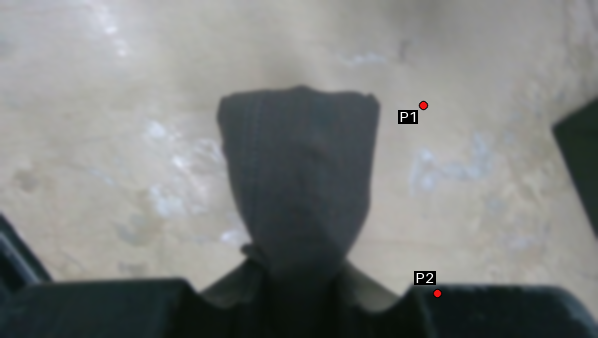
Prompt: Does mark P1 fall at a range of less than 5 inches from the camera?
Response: Nope.

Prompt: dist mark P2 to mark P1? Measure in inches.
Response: 7 inches.

